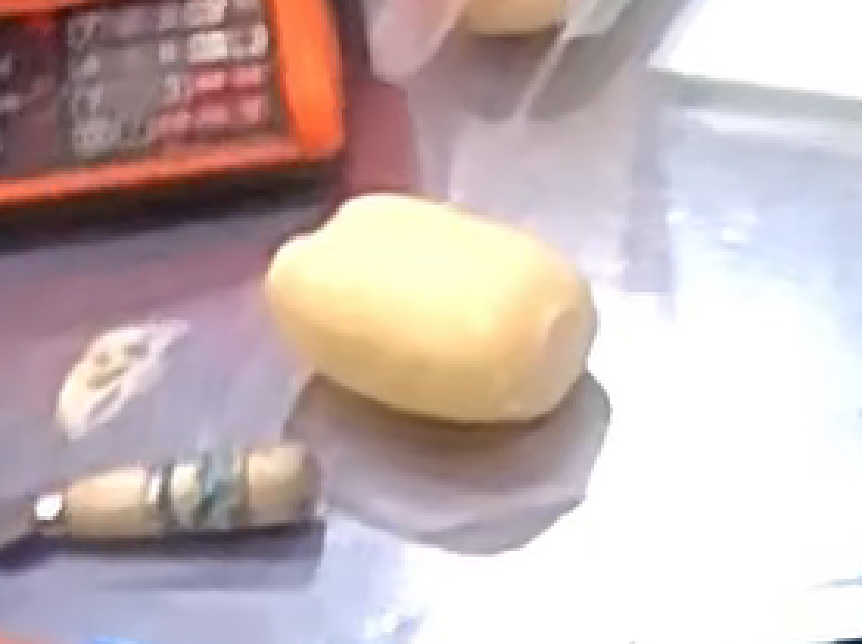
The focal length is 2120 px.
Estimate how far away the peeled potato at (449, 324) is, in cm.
79.2
